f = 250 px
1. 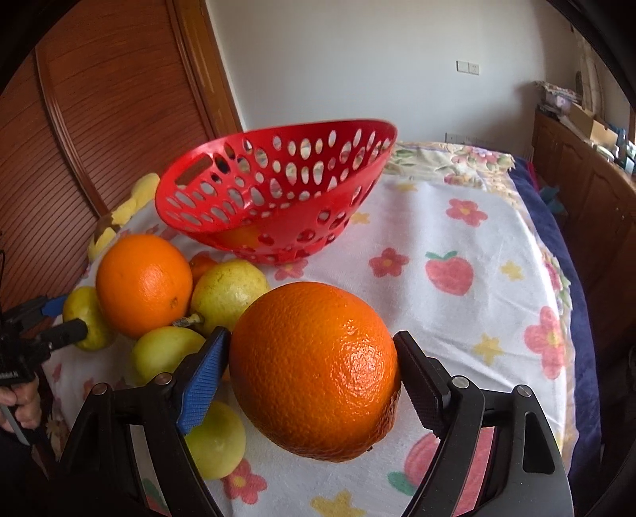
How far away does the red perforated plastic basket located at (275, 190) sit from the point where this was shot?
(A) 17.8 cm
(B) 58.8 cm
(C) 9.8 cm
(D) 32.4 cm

D

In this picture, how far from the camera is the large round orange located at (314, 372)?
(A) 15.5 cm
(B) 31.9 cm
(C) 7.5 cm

C

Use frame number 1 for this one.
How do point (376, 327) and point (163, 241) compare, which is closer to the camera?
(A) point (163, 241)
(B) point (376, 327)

B

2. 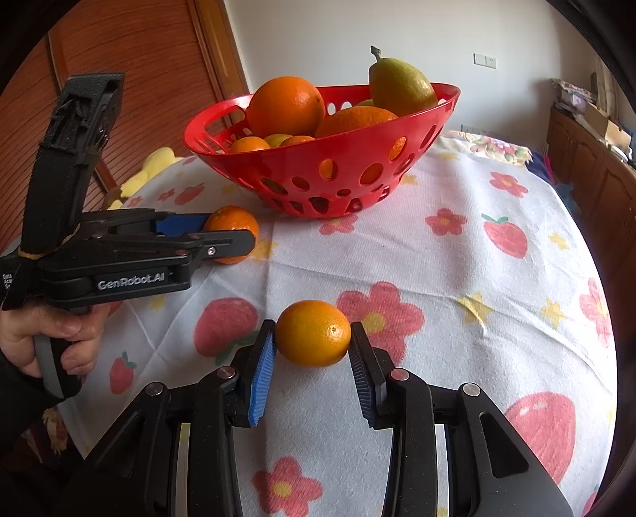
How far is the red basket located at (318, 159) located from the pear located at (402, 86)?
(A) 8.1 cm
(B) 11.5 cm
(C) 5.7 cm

B

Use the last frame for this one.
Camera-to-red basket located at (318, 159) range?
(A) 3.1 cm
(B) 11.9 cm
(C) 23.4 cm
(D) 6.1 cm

B

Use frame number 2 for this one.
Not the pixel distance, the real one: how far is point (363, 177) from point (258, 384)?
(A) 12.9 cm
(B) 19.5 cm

A

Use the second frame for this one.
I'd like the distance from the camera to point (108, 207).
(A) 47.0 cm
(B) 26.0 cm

A

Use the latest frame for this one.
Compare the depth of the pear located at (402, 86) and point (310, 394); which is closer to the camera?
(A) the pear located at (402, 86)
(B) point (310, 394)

B

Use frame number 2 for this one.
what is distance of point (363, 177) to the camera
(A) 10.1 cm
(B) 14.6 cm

B

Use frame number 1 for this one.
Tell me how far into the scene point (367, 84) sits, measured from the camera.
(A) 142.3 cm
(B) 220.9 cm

A

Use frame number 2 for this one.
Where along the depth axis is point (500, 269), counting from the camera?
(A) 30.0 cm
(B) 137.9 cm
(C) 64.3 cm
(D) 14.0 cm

D

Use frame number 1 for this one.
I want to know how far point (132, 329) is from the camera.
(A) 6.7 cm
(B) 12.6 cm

B

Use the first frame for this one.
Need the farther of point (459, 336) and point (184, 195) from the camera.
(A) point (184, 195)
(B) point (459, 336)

A

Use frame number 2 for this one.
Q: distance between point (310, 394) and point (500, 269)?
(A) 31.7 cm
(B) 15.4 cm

B

